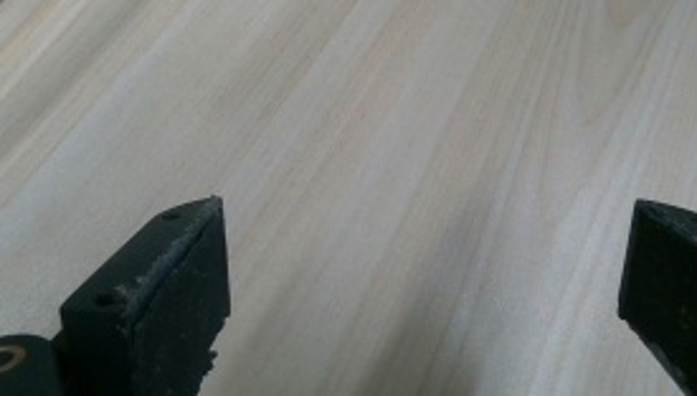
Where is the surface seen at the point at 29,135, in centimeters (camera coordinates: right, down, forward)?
(-7.8, -1.5, 13.8)

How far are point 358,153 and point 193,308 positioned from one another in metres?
0.08

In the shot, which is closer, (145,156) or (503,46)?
(145,156)

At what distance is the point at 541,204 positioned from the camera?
0.500ft

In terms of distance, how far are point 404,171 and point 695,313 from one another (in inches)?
3.48

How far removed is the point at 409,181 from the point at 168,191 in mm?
62

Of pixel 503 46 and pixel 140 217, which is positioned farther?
pixel 503 46

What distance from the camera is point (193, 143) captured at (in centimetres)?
14.4

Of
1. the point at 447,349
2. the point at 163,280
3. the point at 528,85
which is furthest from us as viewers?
the point at 528,85

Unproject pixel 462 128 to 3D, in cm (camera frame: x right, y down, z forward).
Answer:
(3.3, -2.0, 15.8)

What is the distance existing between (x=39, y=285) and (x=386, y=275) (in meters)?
0.08

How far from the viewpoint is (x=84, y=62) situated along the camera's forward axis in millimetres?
148

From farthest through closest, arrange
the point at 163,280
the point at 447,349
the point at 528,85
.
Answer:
the point at 528,85 → the point at 447,349 → the point at 163,280

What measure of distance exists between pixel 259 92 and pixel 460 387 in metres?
0.09

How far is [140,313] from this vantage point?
0.07 m

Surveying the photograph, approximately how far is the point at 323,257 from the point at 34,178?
7.1 centimetres

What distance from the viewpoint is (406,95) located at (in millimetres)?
159

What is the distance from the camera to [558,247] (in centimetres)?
14.8

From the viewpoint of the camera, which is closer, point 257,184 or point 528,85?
point 257,184

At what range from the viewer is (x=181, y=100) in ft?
0.48

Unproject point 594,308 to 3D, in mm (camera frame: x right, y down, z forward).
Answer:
(66, 29, 143)

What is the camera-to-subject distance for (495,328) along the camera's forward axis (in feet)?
0.45

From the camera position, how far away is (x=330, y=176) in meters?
0.15
